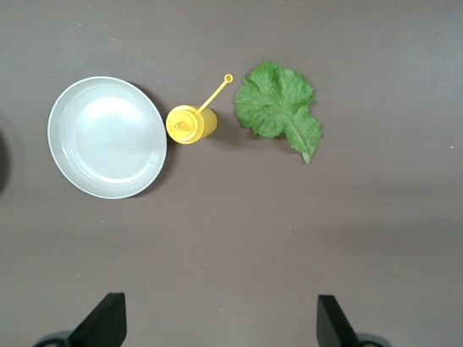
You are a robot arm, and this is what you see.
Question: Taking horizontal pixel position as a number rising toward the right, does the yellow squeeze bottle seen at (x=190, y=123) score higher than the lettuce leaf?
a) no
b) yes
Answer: a

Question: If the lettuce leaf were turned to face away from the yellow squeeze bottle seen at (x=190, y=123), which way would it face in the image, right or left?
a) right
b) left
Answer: a

